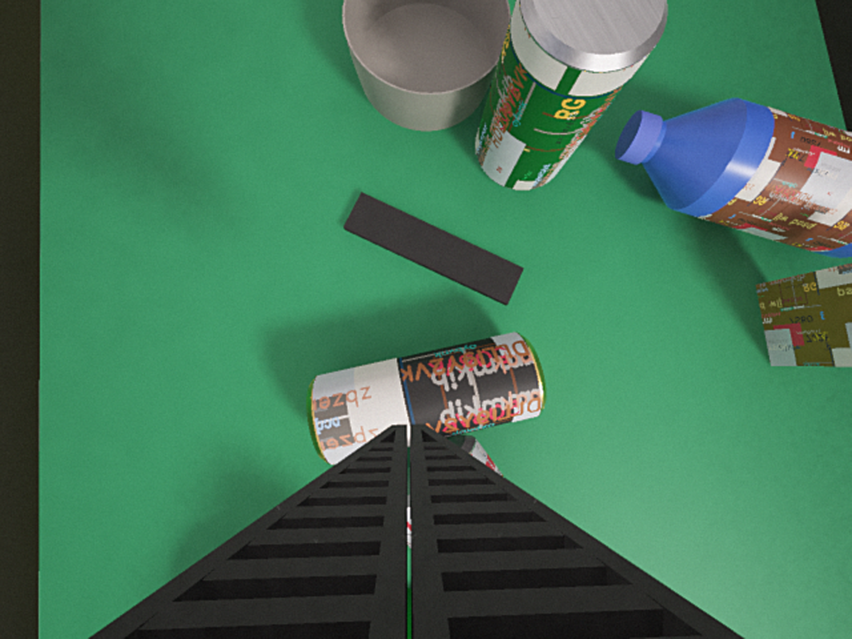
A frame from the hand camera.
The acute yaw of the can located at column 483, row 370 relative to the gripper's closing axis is 12 deg.
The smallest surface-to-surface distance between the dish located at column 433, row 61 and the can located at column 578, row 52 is 0.3in.
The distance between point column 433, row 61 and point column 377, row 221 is 5.1in.
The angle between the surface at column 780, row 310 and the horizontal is 90 deg.
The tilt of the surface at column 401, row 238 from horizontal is 0 deg.
